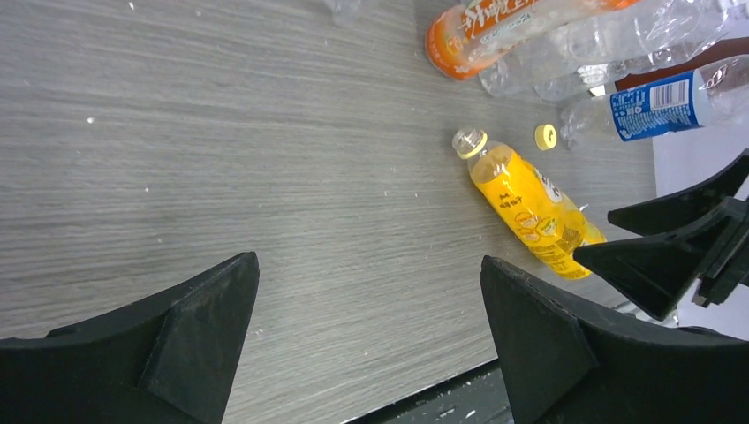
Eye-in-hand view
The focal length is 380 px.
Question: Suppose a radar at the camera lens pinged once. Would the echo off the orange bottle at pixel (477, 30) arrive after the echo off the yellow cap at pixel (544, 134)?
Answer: no

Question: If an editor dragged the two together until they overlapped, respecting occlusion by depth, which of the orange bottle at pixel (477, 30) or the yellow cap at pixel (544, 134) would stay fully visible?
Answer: the orange bottle

